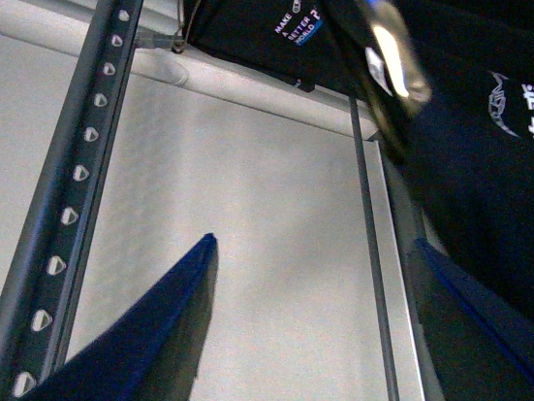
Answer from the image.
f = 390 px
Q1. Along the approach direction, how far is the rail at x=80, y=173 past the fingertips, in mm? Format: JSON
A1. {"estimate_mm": 316}

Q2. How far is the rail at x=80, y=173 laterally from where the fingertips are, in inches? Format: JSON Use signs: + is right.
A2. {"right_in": -9.3}

